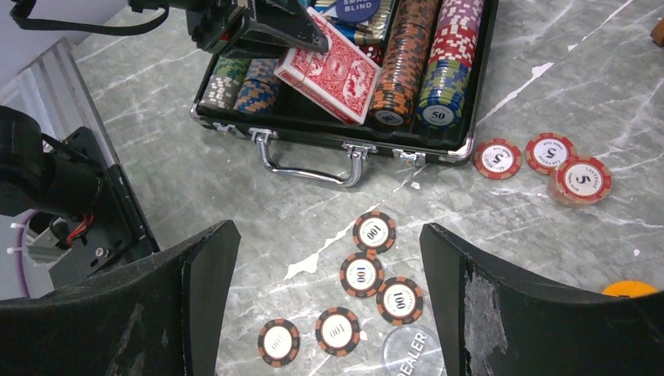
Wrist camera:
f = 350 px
At what distance from the camera does the point at (565, 102) appear? 311 millimetres.
Which is at less depth: the point at (534, 18) or the point at (194, 152)? The point at (534, 18).
Of the point at (256, 161) and the point at (303, 63), which one is farther from the camera? The point at (256, 161).
Compare the depth of the point at (461, 288) and the point at (637, 273). Which is farther? The point at (637, 273).
The point at (194, 152) is how far from the point at (637, 273)? 438 millimetres.
Not the pixel distance, the real one: how far is the point at (565, 102) from the point at (461, 288)? 298 millimetres.
